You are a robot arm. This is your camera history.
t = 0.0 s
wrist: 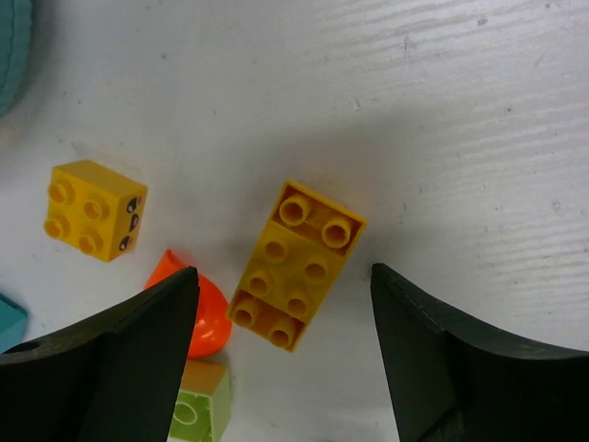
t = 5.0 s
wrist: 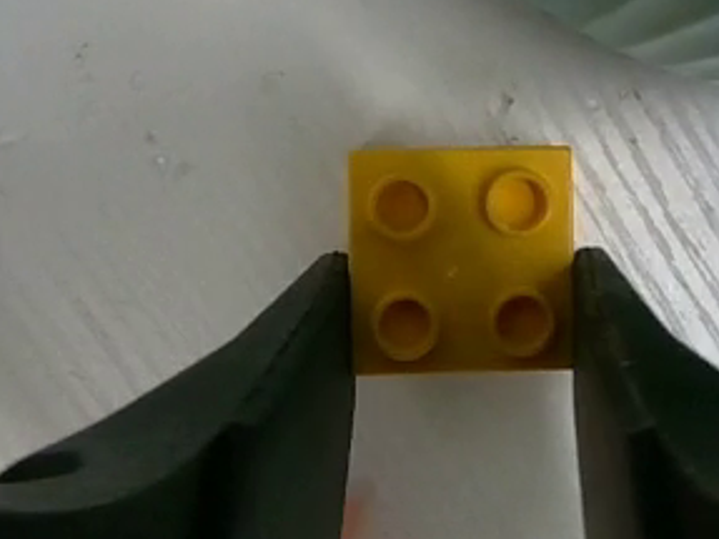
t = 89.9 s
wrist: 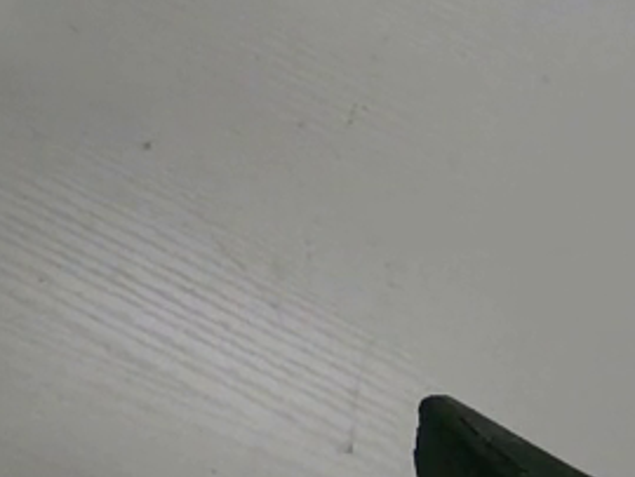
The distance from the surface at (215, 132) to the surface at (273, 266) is 50 millimeters.
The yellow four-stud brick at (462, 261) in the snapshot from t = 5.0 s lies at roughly 136 millimeters from the camera.
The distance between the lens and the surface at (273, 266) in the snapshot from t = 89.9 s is 321 millimeters.
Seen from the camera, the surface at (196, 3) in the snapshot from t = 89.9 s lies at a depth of 329 millimeters.
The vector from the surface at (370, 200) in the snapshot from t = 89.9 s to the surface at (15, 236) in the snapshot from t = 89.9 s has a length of 124 millimeters.
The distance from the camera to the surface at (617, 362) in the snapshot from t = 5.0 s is 98 millimeters.
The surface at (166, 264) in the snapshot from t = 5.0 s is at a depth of 158 millimeters.
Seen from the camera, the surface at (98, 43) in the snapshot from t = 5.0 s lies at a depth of 155 millimeters.
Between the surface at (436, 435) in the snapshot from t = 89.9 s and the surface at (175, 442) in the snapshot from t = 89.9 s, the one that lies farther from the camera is the surface at (175, 442) in the snapshot from t = 89.9 s.
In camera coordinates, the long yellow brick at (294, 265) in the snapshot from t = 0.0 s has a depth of 136 millimeters.
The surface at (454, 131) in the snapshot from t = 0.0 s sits 127 millimeters from the camera.
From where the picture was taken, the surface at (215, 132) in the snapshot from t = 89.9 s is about 323 millimeters away.
